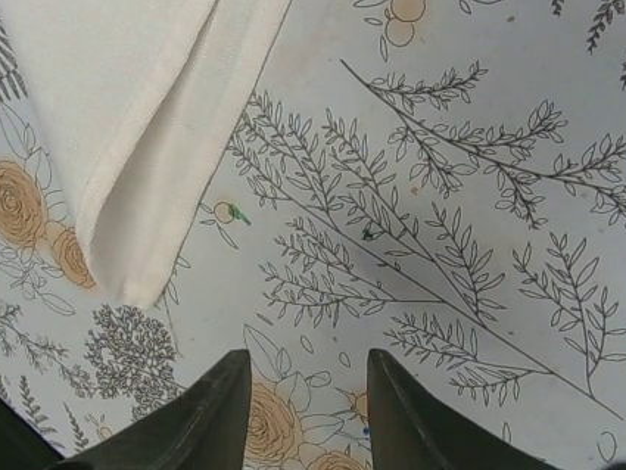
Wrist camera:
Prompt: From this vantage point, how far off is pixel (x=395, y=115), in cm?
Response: 18.0 cm

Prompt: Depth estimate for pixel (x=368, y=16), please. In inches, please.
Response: 6.9 in

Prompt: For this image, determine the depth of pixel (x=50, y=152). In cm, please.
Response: 24.3 cm

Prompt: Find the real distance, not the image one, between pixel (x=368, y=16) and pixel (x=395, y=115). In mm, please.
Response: 29 mm

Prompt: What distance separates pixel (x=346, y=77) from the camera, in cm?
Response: 18.3 cm

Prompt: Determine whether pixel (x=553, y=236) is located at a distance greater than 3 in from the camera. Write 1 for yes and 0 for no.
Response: 1

